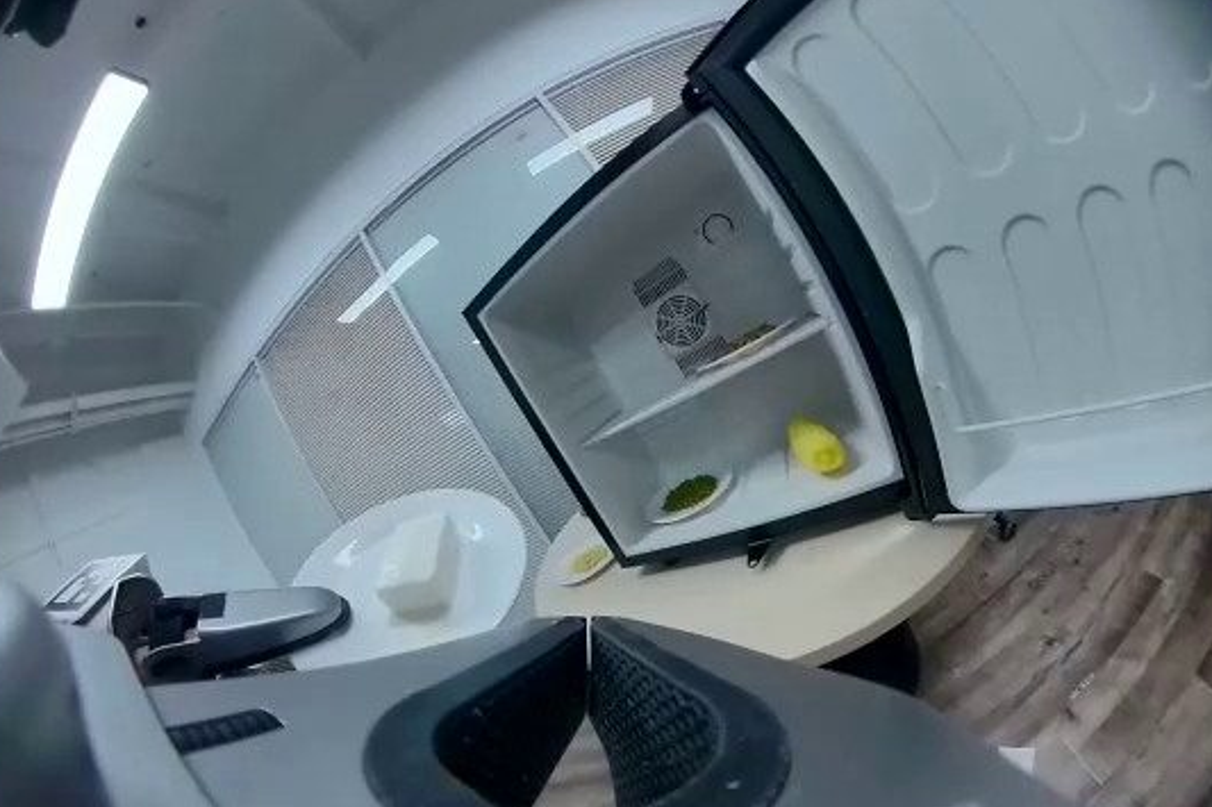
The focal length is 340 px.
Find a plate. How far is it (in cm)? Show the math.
Location: (658, 517)
Endpoints: (648, 516), (732, 474)
Apparent size = √((732 - 648)² + (516 - 474)²) = 94 px
Real size ≈ 14.1 cm
Distance = focal length × real size / apparent size = 340 × 14.1 / 94 = 51.0 cm
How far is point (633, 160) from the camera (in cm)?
27.3
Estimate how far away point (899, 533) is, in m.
0.278
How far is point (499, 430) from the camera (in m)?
1.508
